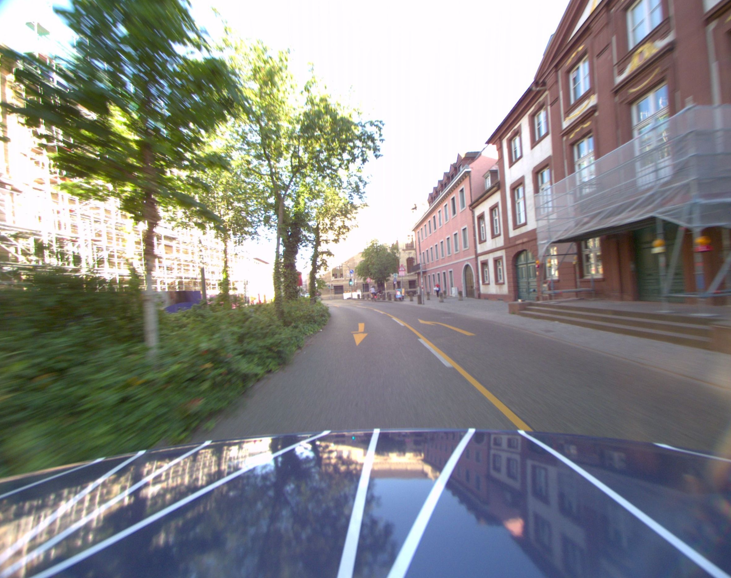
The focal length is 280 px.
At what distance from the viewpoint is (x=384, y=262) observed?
35.6m

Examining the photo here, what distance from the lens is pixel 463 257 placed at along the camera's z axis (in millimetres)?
26223

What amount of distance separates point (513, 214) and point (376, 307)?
12.7m

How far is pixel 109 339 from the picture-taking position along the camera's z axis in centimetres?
535

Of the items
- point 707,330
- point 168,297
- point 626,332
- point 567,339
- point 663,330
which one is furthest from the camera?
point 168,297

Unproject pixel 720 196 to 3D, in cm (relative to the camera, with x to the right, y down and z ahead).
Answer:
(870, -224, 646)

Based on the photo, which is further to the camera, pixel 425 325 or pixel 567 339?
pixel 425 325

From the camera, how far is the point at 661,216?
20.6ft

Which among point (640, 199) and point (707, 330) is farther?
point (640, 199)

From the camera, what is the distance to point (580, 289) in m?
11.1

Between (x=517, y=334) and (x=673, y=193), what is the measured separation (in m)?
5.07

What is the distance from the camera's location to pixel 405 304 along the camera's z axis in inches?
976

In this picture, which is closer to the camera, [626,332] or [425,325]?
[626,332]

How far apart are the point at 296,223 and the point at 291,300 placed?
3.84 metres

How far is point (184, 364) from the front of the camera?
3914 millimetres

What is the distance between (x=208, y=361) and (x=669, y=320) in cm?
932

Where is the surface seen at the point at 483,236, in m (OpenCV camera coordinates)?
(9.61, -4.24, 22.24)

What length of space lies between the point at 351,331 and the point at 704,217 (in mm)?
9806

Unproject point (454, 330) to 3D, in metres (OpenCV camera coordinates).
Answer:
(3.26, 1.51, 10.04)

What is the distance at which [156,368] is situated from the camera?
3561 millimetres

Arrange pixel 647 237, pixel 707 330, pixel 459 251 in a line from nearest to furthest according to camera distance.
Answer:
1. pixel 707 330
2. pixel 647 237
3. pixel 459 251

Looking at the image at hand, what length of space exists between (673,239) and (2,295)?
14885 millimetres

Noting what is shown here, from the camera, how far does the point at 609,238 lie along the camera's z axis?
9654 mm
